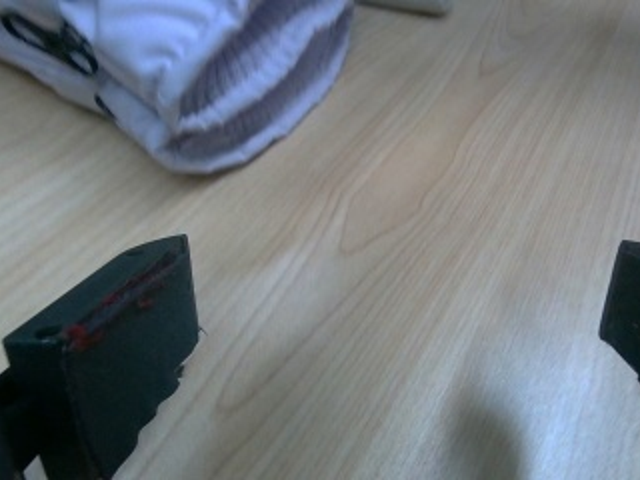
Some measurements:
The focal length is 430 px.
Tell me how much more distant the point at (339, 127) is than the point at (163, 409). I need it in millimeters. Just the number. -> 68
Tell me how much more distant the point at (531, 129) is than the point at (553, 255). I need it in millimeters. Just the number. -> 41
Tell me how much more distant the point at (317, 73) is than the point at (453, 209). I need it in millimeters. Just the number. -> 34
